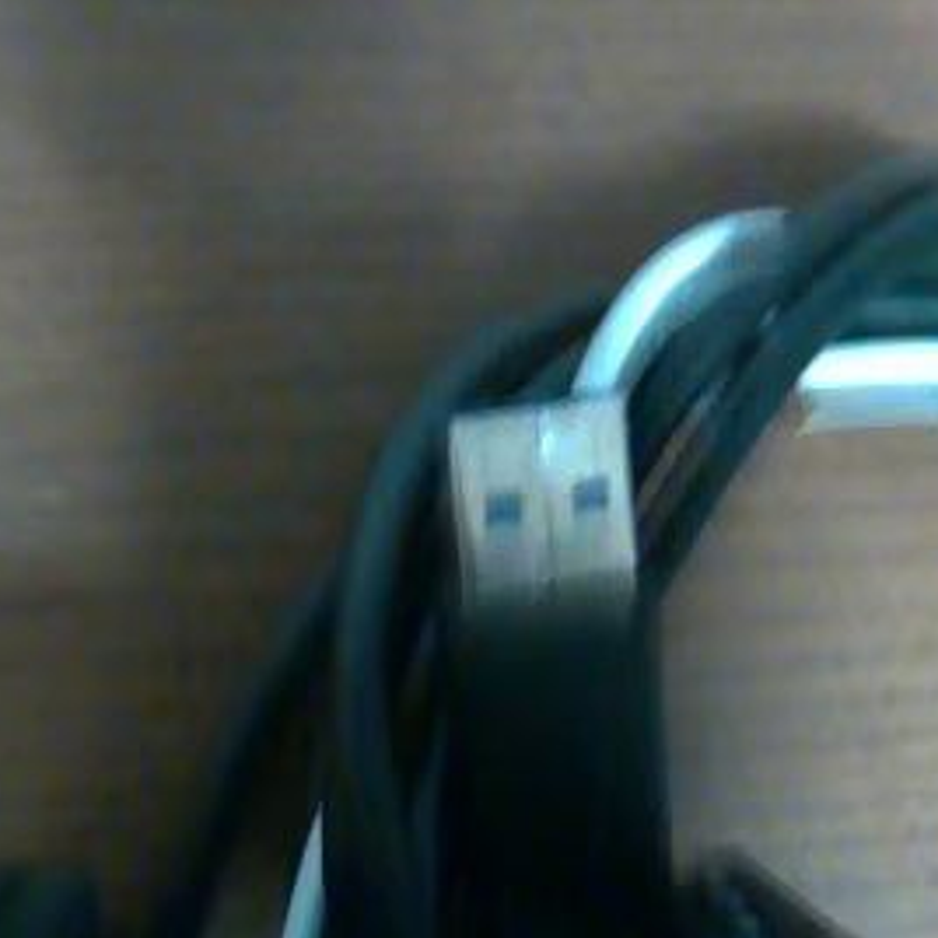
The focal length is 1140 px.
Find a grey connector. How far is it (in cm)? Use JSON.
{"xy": [540, 456], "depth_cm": 7.7}
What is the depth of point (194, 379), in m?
0.11
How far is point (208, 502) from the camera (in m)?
0.10
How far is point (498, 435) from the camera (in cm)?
7.6
